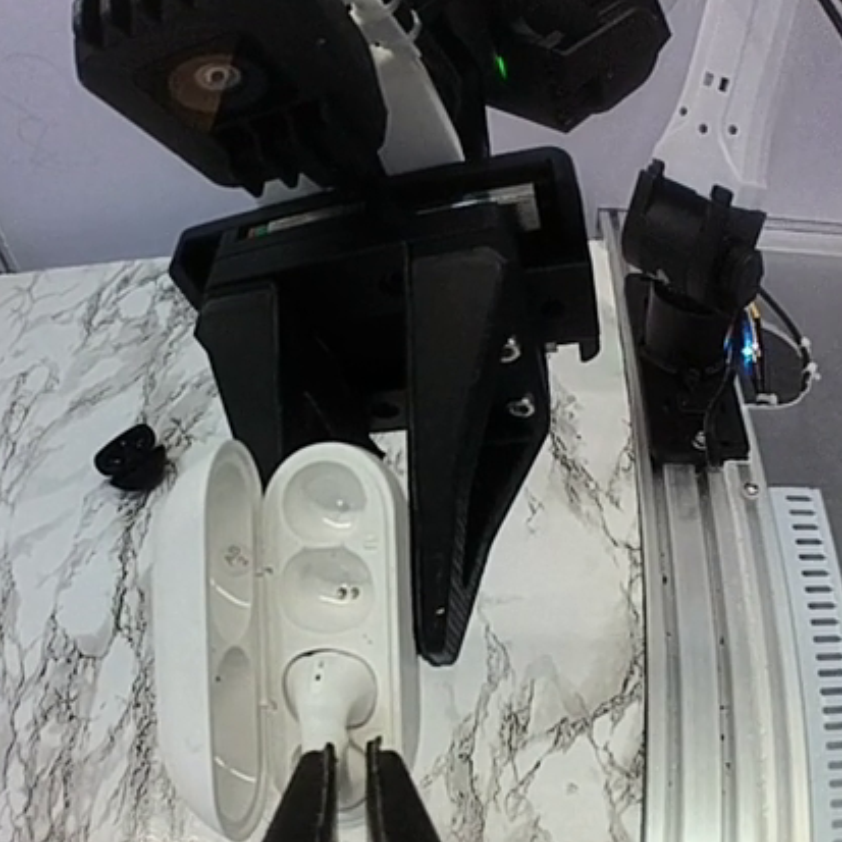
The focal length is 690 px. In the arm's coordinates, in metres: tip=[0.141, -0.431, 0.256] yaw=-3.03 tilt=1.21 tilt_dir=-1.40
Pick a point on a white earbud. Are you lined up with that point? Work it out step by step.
White earbud: pixel (323, 686)
Spot straight below the gripper: below the image
Offset right in the image ≈ -0.004 m
Offset up in the image ≈ 0.016 m
Image right, in the arm's axes = (cos(yaw), sin(yaw)) = (cos(-3.03), sin(-3.03)) = (-0.994, -0.111)
Image up, in the arm's axes = (-sin(yaw), cos(yaw)) = (0.111, -0.994)
Move = offset right × image right + offset up × image up = -0.004 × (-0.994, -0.111) + 0.016 × (0.111, -0.994) = (0.006, -0.015) m
Goal = tip + move = (0.141, -0.431) + (0.006, -0.015) = (0.147, -0.446) m
Length of the move = √(0.006² + (-0.015)²) = 0.016 m
Lined up (within 0.02 m)? 0.016 < 0.02, so yes
